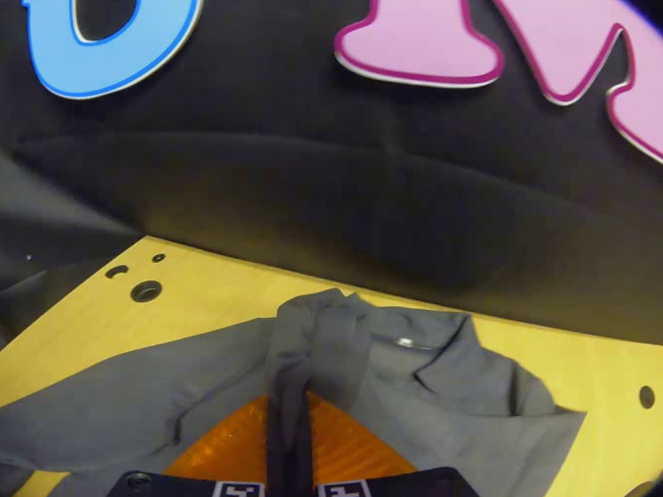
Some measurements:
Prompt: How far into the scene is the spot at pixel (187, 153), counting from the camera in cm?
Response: Approximately 31.6 cm

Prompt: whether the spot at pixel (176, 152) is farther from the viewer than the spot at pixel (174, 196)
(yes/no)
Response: No

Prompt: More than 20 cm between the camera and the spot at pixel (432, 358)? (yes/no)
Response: Yes

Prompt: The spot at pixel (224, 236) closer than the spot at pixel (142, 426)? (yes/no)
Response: No

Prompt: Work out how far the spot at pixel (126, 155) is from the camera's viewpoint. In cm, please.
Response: Approximately 32.0 cm

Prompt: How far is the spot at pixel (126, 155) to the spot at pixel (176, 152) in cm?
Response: Approximately 7.9 cm

